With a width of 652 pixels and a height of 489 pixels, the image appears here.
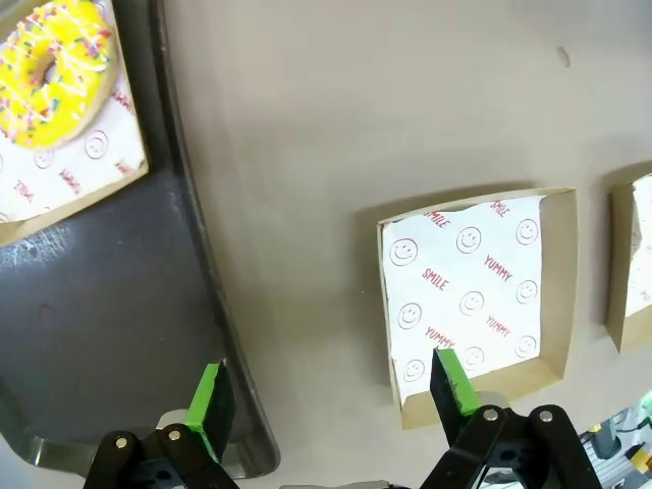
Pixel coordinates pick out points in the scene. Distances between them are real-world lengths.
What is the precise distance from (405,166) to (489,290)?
0.337 feet

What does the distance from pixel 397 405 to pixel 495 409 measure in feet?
0.497

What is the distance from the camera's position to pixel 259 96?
19.6cm

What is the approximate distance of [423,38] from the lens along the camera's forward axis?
7.57 inches

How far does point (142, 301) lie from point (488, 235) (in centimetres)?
22.9

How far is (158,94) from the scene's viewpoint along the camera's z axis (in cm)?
18.9

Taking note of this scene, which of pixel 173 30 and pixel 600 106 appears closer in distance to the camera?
pixel 173 30

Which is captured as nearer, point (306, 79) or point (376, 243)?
point (306, 79)

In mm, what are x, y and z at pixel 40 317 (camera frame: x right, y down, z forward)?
(-217, 51, 218)

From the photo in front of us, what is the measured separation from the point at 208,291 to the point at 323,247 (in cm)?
7.6

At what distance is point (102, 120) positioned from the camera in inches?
7.23

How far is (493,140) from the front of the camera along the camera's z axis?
209 mm

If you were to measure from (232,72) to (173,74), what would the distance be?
3.7 cm

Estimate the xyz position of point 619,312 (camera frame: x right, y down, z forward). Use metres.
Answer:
(0.237, 0.050, 0.226)

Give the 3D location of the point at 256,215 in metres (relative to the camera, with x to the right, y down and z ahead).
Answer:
(-0.040, -0.020, 0.213)

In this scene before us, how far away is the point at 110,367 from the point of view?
0.230 meters

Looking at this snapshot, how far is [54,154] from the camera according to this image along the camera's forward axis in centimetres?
18.6

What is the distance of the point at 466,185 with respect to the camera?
21.5cm

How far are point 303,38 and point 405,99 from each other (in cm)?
7.0

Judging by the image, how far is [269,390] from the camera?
242 mm

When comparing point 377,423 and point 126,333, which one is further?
point 377,423
